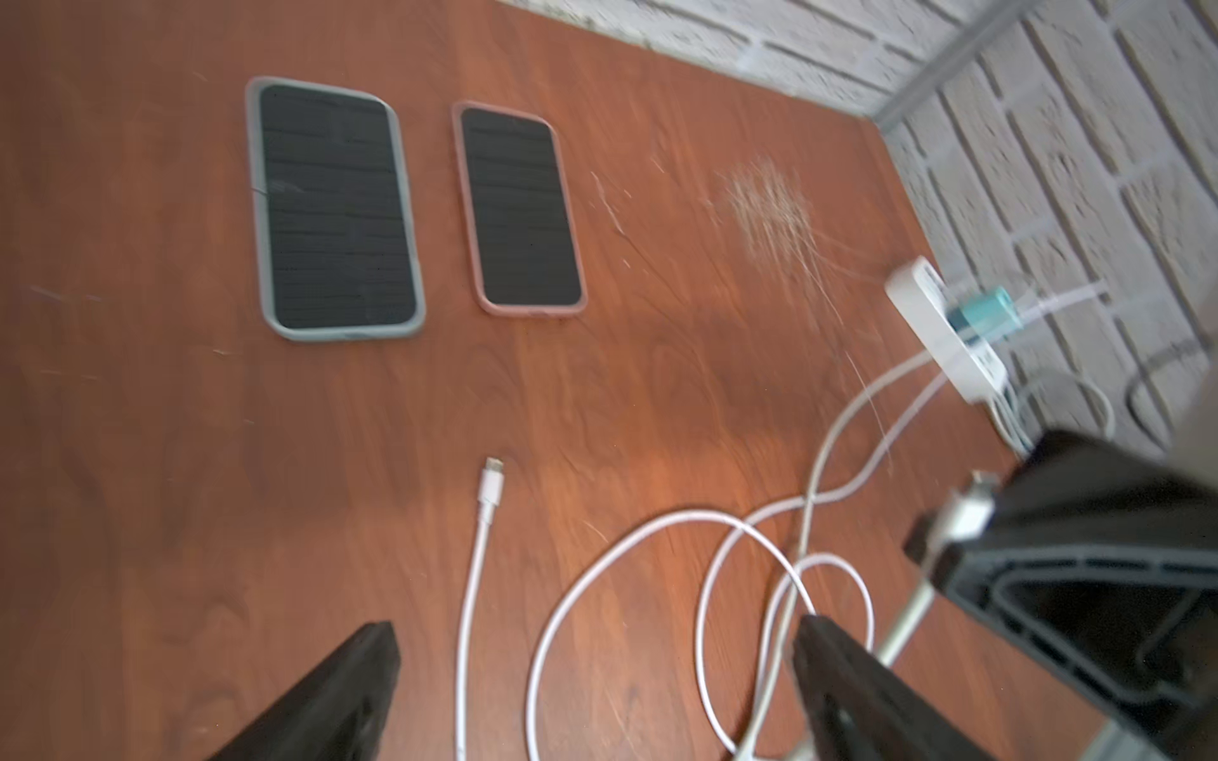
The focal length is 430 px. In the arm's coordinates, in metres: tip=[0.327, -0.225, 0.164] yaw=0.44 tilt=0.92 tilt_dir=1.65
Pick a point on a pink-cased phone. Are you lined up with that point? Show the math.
Pink-cased phone: at (509, 310)
Where the gripper would land, going straight down: (483, 595)
Gap right in the picture: about 0.001 m
Gap up in the picture: about 0.155 m
Picture right, in the arm's axes = (cos(yaw), sin(yaw)) = (cos(0.44), sin(0.44)) = (0.905, 0.426)
Picture up, in the arm's axes = (-sin(yaw), cos(yaw)) = (-0.426, 0.905)
Move = gap right * picture right + gap up * picture up = 0.001 * (0.905, 0.426) + 0.155 * (-0.426, 0.905) = (-0.065, 0.141) m
Goal = tip + move = (0.327, -0.225) + (-0.065, 0.141) = (0.262, -0.084) m
Distance to move = sqrt((-0.065)^2 + 0.141^2) = 0.155 m
Lined up (within 0.02 m)? 0.155 >= 0.02, so no
